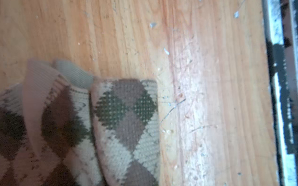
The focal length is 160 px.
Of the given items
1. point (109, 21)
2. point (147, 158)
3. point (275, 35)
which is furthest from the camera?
point (275, 35)

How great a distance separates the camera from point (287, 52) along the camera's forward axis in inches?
5.05

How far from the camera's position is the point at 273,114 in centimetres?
12.3

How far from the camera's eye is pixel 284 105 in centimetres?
12.5

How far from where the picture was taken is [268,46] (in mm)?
126

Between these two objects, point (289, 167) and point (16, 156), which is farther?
point (289, 167)

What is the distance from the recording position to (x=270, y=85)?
0.409ft

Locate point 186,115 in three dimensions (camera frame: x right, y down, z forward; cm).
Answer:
(2.5, 1.5, 11.0)

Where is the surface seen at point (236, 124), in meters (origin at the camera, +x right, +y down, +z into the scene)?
(0.060, 0.021, 0.115)

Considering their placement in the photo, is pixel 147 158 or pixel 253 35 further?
pixel 253 35

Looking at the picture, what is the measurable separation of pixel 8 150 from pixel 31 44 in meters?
0.063

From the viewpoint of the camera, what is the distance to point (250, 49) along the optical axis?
4.72 inches

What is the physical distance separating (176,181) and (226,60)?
8.6cm

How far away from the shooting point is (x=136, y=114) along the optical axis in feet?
0.247

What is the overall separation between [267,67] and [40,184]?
163mm

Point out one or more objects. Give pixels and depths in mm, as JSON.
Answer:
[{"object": "beige argyle sock", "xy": [126, 127], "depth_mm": 73}]

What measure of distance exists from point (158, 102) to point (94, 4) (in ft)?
0.243

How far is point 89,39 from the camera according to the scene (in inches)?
4.12
